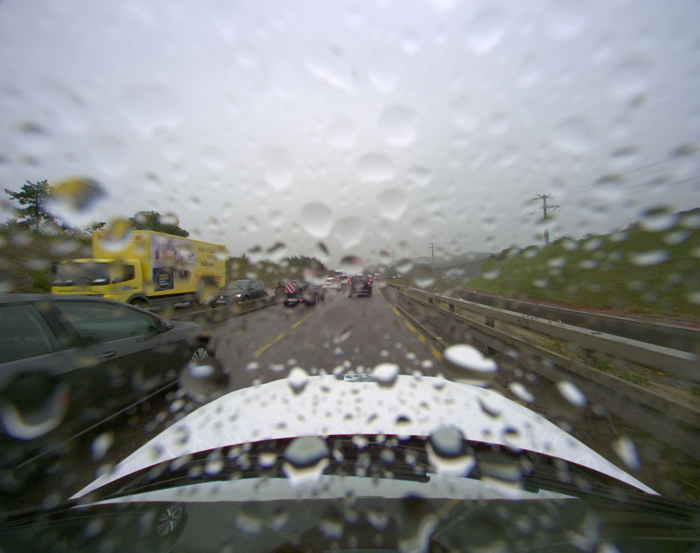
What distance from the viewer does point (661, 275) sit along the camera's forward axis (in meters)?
1.69

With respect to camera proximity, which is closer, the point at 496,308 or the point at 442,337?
the point at 496,308

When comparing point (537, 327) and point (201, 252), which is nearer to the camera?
point (537, 327)

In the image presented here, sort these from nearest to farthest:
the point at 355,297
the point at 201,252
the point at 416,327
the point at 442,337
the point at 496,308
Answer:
the point at 496,308, the point at 442,337, the point at 416,327, the point at 201,252, the point at 355,297

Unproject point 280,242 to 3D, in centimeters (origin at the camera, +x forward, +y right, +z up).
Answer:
(1266, -359, 153)

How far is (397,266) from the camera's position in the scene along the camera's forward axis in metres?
24.1

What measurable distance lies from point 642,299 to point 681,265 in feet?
0.90

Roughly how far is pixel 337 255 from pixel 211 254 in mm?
13043

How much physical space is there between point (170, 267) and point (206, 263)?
9.67ft

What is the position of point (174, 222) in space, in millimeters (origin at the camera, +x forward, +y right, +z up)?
(65722, -45267, 12942)

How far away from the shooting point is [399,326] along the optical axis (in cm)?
757

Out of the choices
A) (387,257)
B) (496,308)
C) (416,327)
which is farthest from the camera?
(387,257)

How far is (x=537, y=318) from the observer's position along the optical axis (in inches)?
133

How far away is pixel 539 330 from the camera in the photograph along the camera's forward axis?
326 cm

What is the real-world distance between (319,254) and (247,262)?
50028 mm

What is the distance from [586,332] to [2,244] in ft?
106

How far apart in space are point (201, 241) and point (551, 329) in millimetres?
16528

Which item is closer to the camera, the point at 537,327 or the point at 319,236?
the point at 537,327

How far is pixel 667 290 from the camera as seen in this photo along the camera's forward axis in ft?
5.50

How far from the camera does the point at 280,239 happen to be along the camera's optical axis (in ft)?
41.7

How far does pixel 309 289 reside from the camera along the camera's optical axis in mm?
12902

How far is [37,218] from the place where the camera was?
37.8 meters

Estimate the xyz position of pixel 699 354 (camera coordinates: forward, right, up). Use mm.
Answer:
(33498, 44053, -10020)
